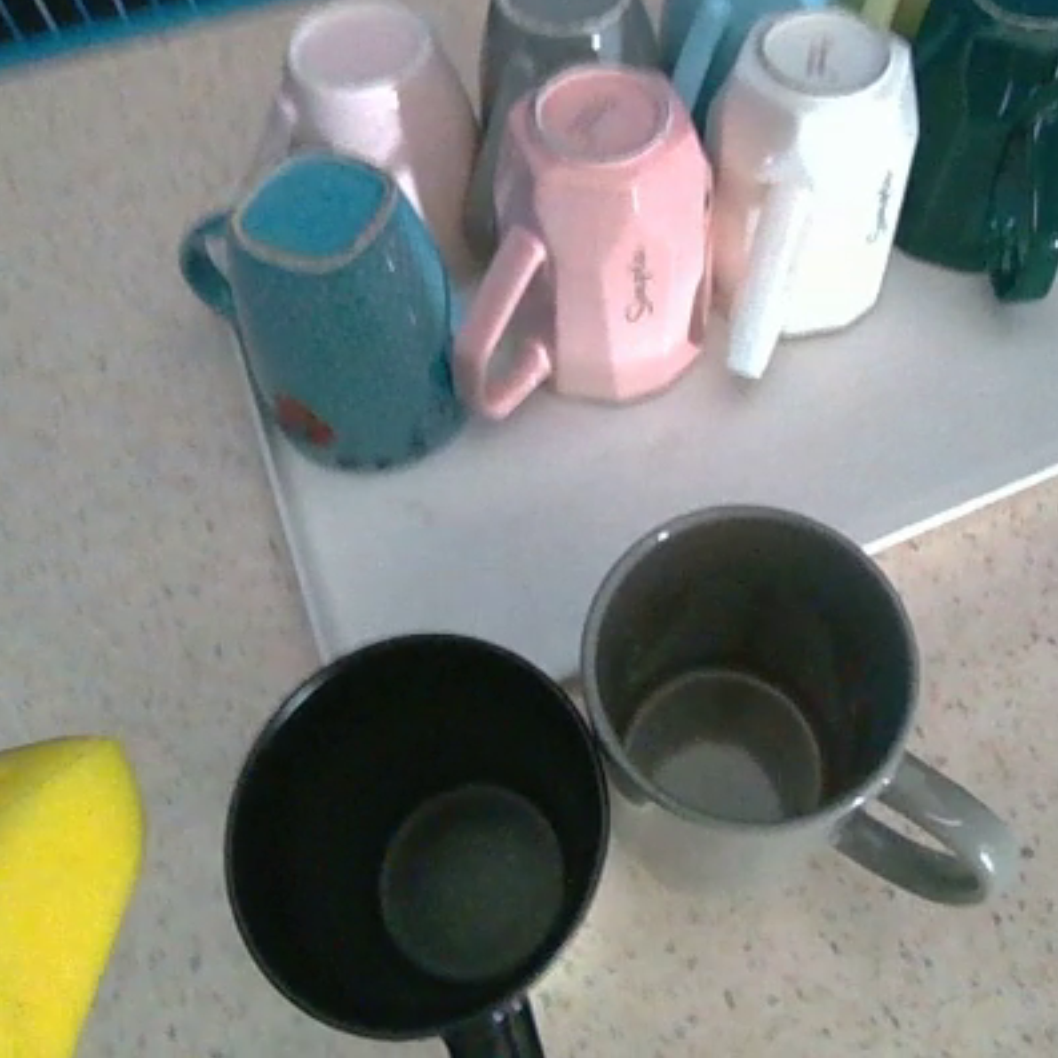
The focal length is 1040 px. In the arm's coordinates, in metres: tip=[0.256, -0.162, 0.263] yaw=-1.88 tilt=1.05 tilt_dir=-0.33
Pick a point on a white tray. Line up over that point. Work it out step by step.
White tray: at (582, 505)
Where the gripper would land: (621, 1004)
Error right in the image ~ -0.019 m
Error up in the image ~ 0.165 m
Image right, in the arm's axes = (cos(yaw), sin(yaw)) = (cos(-1.88), sin(-1.88)) = (-0.304, -0.953)
Image up, in the arm's axes = (-sin(yaw), cos(yaw)) = (0.953, -0.304)
Move = error right * image right + error up * image up = -0.019 * (-0.304, -0.953) + 0.165 * (0.953, -0.304) = (0.163, -0.032) m
Goal = tip + move = (0.256, -0.162) + (0.163, -0.032) = (0.419, -0.194) m
Distance to move = sqrt(0.163**2 + (-0.032)**2) = 0.166 m
Already lined up (within 0.02 m)? 0.166 >= 0.02, so no
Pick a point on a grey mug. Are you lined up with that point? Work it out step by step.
Grey mug: at (752, 675)
Where the gripper would land: (621, 1004)
Error right in the image ~ 0.041 m
Error up in the image ~ 0.096 m
Image right, in the arm's axes = (cos(yaw), sin(yaw)) = (cos(-1.88), sin(-1.88)) = (-0.304, -0.953)
Image up, in the arm's axes = (-sin(yaw), cos(yaw)) = (0.953, -0.304)
Move = error right * image right + error up * image up = 0.041 * (-0.304, -0.953) + 0.096 * (0.953, -0.304) = (0.079, -0.068) m
Goal = tip + move = (0.256, -0.162) + (0.079, -0.068) = (0.335, -0.230) m
Distance to move = sqrt(0.079**2 + (-0.068)**2) = 0.104 m
Lined up (within 0.02 m)? 0.104 >= 0.02, so no
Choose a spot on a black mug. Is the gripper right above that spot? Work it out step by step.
Black mug: at (419, 835)
Where the gripper would land: (621, 1004)
Error right in the image ~ -0.065 m
Error up in the image ~ 0.045 m
Image right, in the arm's axes = (cos(yaw), sin(yaw)) = (cos(-1.88), sin(-1.88)) = (-0.304, -0.953)
Image up, in the arm's axes = (-sin(yaw), cos(yaw)) = (0.953, -0.304)
Move = error right * image right + error up * image up = -0.065 * (-0.304, -0.953) + 0.045 * (0.953, -0.304) = (0.063, 0.048) m
Goal = tip + move = (0.256, -0.162) + (0.063, 0.048) = (0.319, -0.114) m
Distance to move = sqrt(0.063**2 + 0.048**2) = 0.079 m
Lined up (within 0.02 m)? 0.079 >= 0.02, so no
